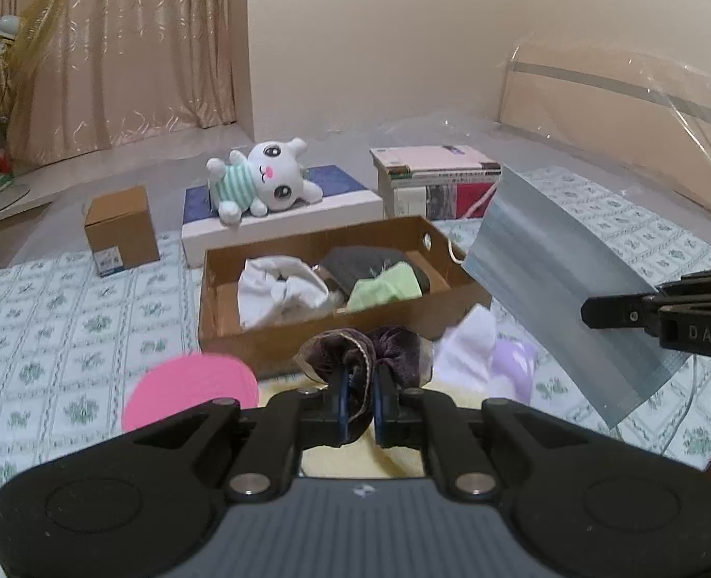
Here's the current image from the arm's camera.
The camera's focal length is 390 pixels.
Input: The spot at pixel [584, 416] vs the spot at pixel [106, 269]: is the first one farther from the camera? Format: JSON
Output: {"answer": false}
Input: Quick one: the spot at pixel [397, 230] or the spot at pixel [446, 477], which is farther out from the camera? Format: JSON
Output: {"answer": "spot at pixel [397, 230]"}
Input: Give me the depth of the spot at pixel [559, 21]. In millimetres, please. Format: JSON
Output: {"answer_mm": 1231}
